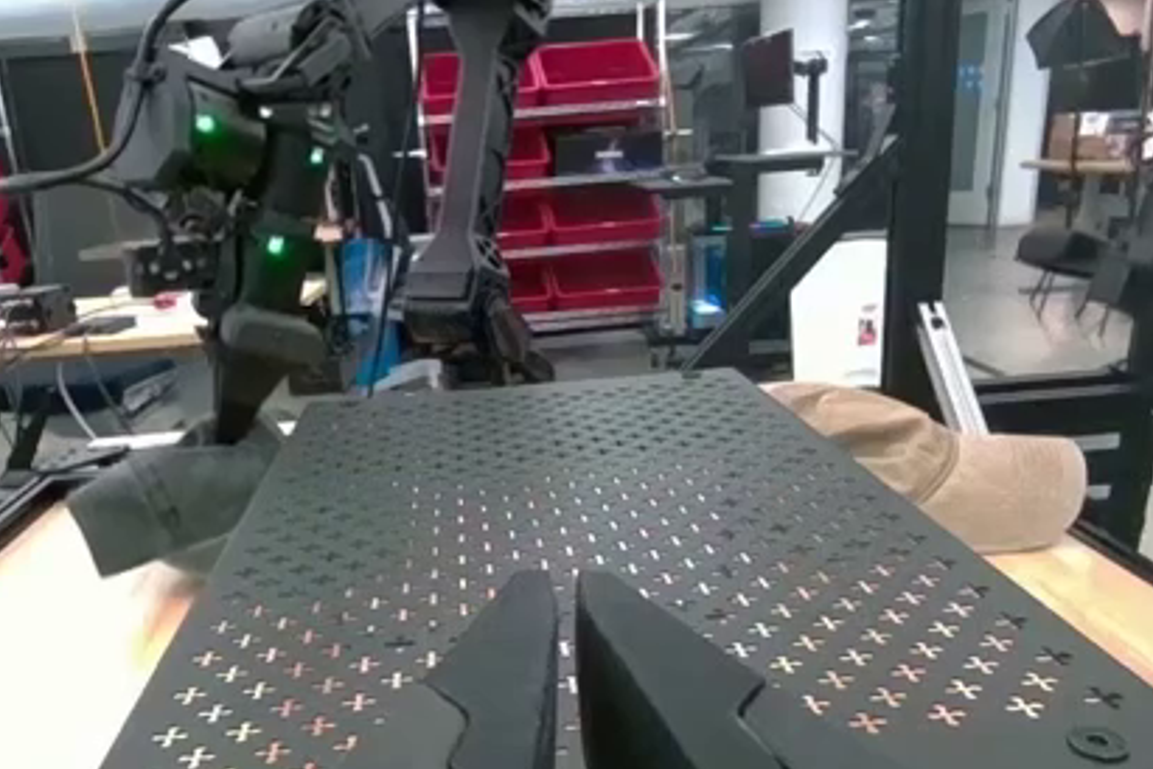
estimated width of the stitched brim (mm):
90
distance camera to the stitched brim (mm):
555
